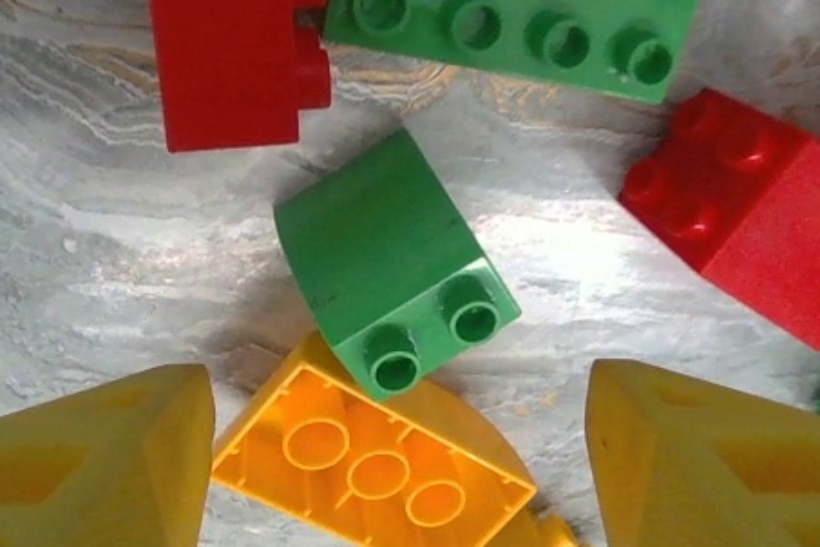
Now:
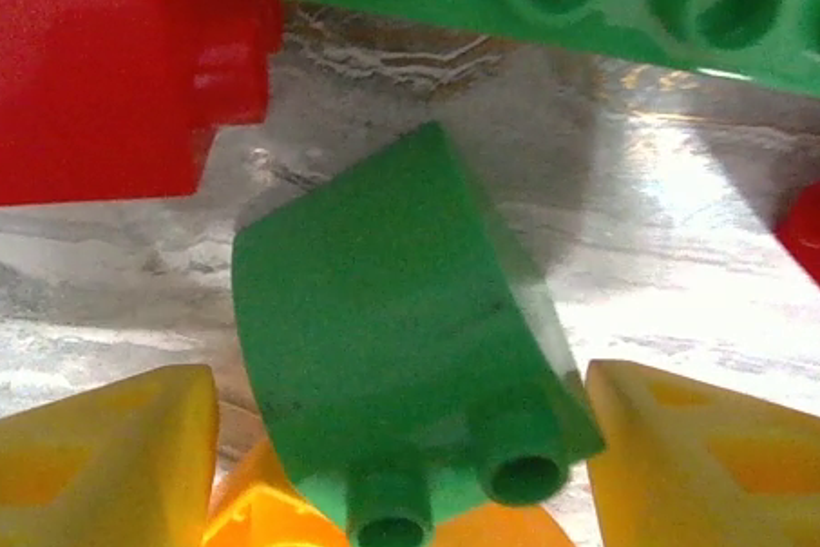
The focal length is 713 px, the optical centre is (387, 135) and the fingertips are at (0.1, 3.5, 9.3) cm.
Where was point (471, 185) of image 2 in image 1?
[429, 165]
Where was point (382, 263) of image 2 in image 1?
[380, 207]
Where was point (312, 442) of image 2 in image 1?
[343, 319]
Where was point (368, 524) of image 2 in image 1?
[381, 364]
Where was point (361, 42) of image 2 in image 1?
[359, 79]
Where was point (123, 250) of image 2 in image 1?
[197, 225]
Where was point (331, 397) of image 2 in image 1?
[354, 289]
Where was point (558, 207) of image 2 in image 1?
[480, 184]
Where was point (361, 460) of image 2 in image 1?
[375, 326]
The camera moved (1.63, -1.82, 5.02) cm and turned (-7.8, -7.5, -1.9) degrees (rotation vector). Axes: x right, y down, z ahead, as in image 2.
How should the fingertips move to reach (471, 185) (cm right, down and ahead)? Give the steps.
Match in image 1: (429, 165)
Lens distortion: small
With the camera's turn undone = (429, 165) rotated by (7.8, 7.5, 1.9) degrees = (525, 70)
Disparity in y = 70 - 185 = -115 px
Pixels from centre = 70 - 135 = -65 px
Depth = (focal length * move down - pixels from centre * move ahead) / disparity = (713 * (-1.82) - (-65) * 5.02) / (-115) = (-1297.66 - (-326.3)) / (-115) = -971.36 / (-115) = 8.4 cm
Right of the camera = (x - centre x) * depth / focal length = (471 - 387) * 8.4 / 713 = 1.0 cm
Down from the camera = (y - centre y) * depth / focal length = (185 - 135) * 8.4 / 713 = 0.6 cm
Offset = (right, down, depth) - fingertips = (1.0, 0.6, 8.4) - (0.1, 3.5, 9.3) = (0.9, -2.9, -0.9) cm
Would closing now pinch that exact spot? no
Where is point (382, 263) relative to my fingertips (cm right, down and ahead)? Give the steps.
Match in image 1: (380, 207)
Lens distortion: small
With the camera's turn undone = (380, 207) rotated by (7.8, 7.5, 1.9) degrees = (473, 111)
Disparity in y = 111 - 263 = -152 px
Pixels from centre = 111 - 135 = -24 px
Depth = (focal length * move down - pixels from centre * move ahead) / disparity = (713 * (-1.82) - (-24) * 5.02) / (-152) = (-1297.66 - (-120.48)) / (-152) = -1177.18 / (-152) = 7.7 cm
Right of the camera = (x - centre x) * depth / focal length = (382 - 387) * 7.7 / 713 = -0.1 cm
Down from the camera = (y - centre y) * depth / focal length = (263 - 135) * 7.7 / 713 = 1.4 cm
Offset = (right, down, depth) - fingertips = (-0.1, 1.4, 7.7) - (0.1, 3.5, 9.3) = (-0.2, -2.1, -1.6) cm
Would closing now pinch that exact spot? no
